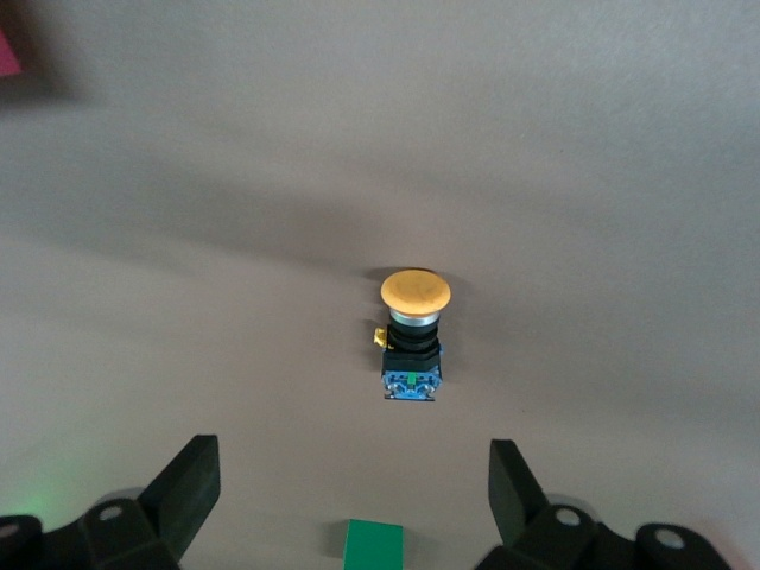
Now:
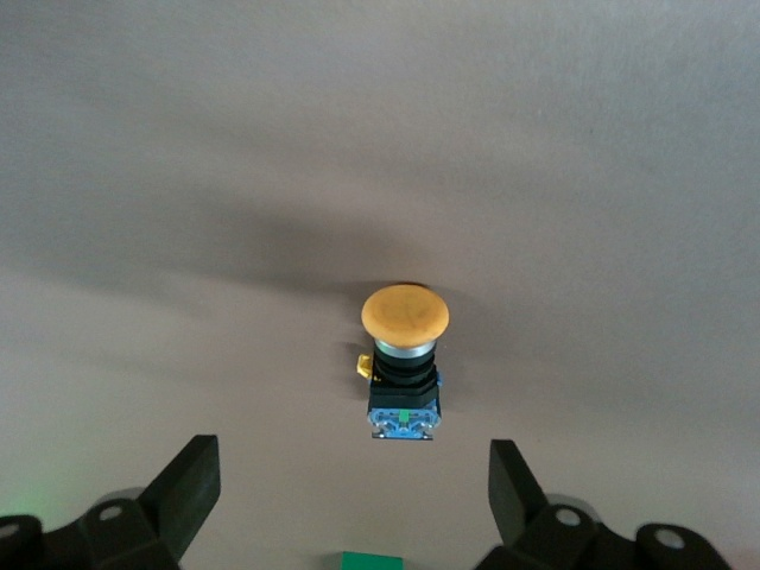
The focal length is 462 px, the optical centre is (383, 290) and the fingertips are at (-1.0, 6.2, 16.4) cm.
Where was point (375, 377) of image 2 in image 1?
[389, 345]
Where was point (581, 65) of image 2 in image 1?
[552, 102]
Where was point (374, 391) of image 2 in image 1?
[388, 356]
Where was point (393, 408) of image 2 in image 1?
[403, 371]
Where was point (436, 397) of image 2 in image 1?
[438, 364]
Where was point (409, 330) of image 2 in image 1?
[419, 302]
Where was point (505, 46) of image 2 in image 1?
[496, 87]
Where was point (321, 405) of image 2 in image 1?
[339, 375]
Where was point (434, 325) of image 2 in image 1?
[439, 299]
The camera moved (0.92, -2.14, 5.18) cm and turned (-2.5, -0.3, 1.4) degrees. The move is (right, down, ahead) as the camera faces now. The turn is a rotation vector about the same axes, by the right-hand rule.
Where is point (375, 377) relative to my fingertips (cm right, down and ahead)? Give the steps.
Same point in image 1: (389, 345)
Lens distortion: small
With the camera's turn undone = (389, 345) rotated by (2.5, 0.3, -1.4) degrees = (392, 324)
Disparity in y = 324 − 377 = -53 px
Pixels from centre = 324 − 290 = 34 px
Depth = (focal length × move down − pixels from centre × move ahead) / disparity = (462 × (-2.14) − 34 × 5.18) / (-53) = (-988.68 − 176.12) / (-53) = -1164.8 / (-53) = 22.0 cm
Right of the camera = (x − centre x) × depth / focal length = (375 − 383) × 22.0 / 462 = -0.4 cm
Down from the camera = (y − centre y) × depth / focal length = (377 − 290) × 22.0 / 462 = 4.1 cm
Offset = (right, down, depth) − fingertips = (-0.4, 4.1, 22.0) − (-1.0, 6.2, 16.4) = (0.6, -2.1, 5.6) cm
Would closing now pinch that exact spot? no
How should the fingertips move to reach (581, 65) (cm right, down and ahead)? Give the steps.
Same point in image 1: (552, 102)
Lens distortion: small
With the camera's turn undone = (552, 102) rotated by (2.5, 0.3, -1.4) degrees = (553, 73)
Disparity in x = 553 − 581 = -28 px
Pixels from centre = 553 − 383 = 170 px
Depth = (focal length × move right − pixels from centre × move ahead) / disparity = (462 × 0.92 − 170 × 5.18) / (-28) = (425.04 − 880.6) / (-28) = -455.56 / (-28) = 16.3 cm
Right of the camera = (x − centre x) × depth / focal length = (581 − 383) × 16.3 / 462 = 7.0 cm
Down from the camera = (y − centre y) × depth / focal length = (65 − 290) × 16.3 / 462 = -7.9 cm
Offset = (right, down, depth) − fingertips = (7.0, -7.9, 16.3) − (-1.0, 6.2, 16.4) = (8.0, -14.1, -0.1) cm
Would closing now pinch that exact spot? no
